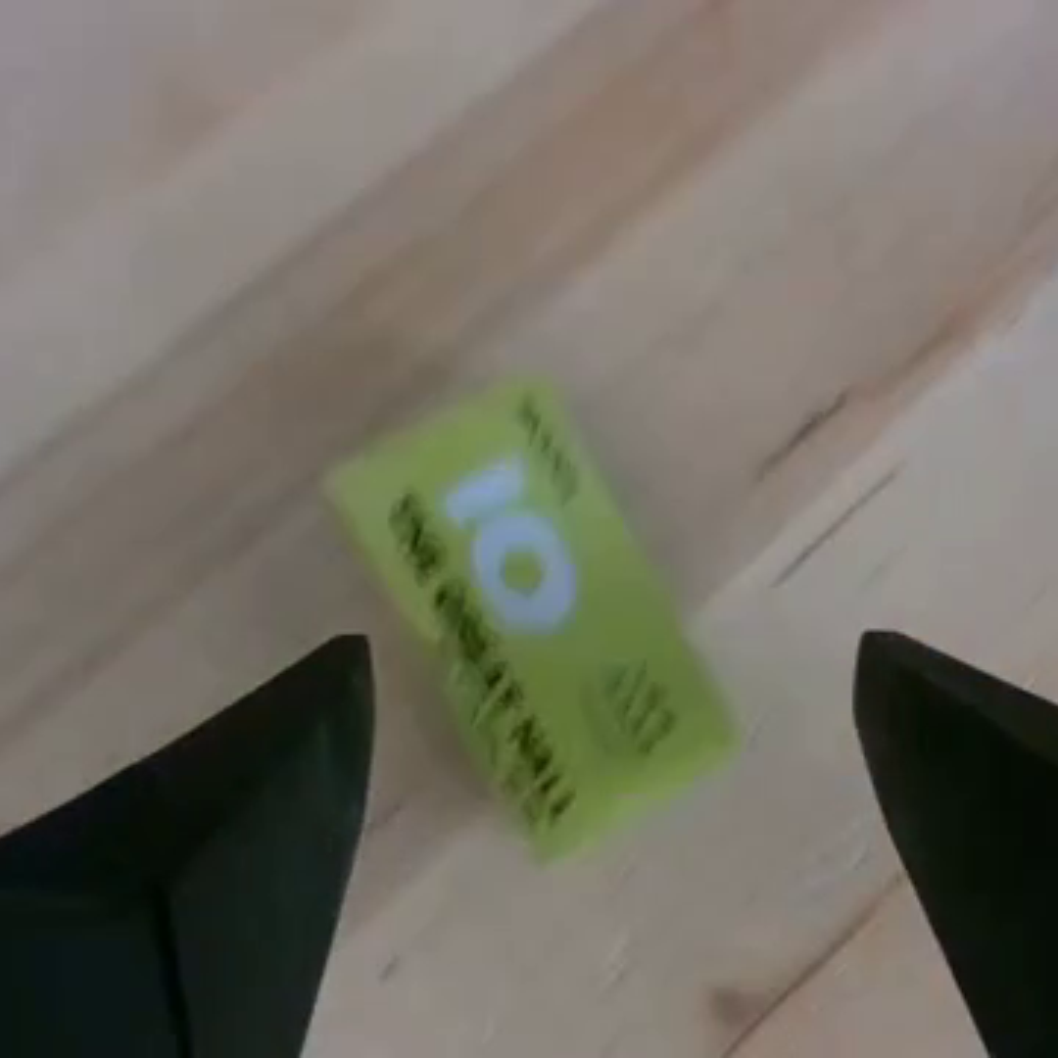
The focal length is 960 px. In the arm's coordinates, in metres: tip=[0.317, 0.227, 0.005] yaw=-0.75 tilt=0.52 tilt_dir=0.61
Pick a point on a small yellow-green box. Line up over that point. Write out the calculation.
Small yellow-green box: at (530, 618)
Where the gripper would land: (634, 689)
Gap right in the picture ~ -0.012 m
Gap up in the picture ~ 0.008 m
Picture right, in the arm's axes = (cos(yaw), sin(yaw)) = (cos(-0.75), sin(-0.75)) = (0.732, -0.682)
Picture up, in the arm's axes = (-sin(yaw), cos(yaw)) = (0.682, 0.732)
Move = gap right * picture right + gap up * picture up = -0.012 * (0.732, -0.682) + 0.008 * (0.682, 0.732) = (-0.003, 0.014) m
New position = tip + move = (0.317, 0.227) + (-0.003, 0.014) = (0.314, 0.241) m
Distance to move = sqrt((-0.003)**2 + 0.014**2) = 0.014 m
Lined up already (within 0.02 m)? 0.014 < 0.02, so yes
